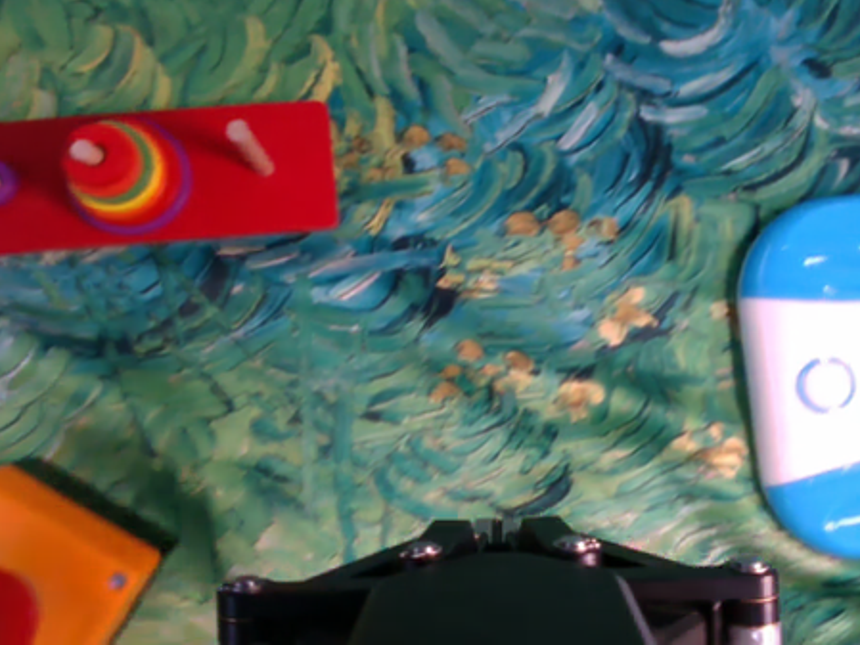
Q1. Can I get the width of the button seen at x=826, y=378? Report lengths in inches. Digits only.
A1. 1.0

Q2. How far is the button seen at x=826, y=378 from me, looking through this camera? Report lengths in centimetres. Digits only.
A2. 41.2

